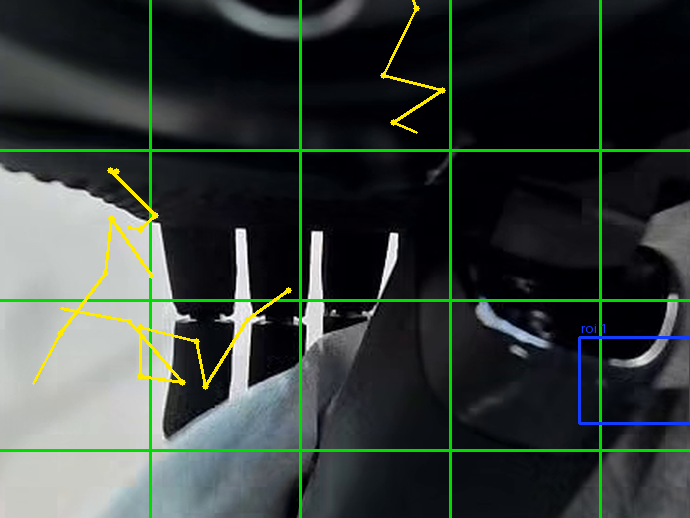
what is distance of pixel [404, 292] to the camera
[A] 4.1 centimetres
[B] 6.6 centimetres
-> B
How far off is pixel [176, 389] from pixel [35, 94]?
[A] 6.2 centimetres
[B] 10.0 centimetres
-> B
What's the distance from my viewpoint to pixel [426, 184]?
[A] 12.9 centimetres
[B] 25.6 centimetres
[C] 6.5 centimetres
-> C
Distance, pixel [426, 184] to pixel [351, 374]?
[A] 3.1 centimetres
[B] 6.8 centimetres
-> A
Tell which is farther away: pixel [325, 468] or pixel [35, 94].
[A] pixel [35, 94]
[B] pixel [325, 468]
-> B
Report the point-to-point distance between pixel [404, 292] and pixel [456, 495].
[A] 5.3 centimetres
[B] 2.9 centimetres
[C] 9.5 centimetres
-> B
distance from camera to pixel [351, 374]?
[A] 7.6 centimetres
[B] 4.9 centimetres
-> A
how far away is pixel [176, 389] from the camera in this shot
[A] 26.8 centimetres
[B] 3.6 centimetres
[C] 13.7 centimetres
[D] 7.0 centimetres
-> C
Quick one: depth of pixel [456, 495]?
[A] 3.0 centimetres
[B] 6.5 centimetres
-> B
